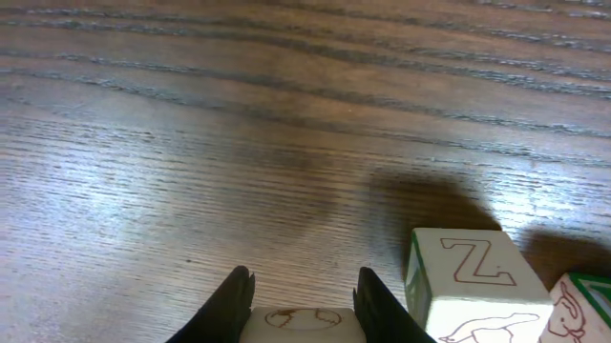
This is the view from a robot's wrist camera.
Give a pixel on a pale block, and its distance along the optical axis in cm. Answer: (301, 323), 8.3 centimetres
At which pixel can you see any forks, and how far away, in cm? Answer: not in the image
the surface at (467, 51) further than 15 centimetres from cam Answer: no
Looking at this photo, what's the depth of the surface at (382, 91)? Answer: 8.8 centimetres
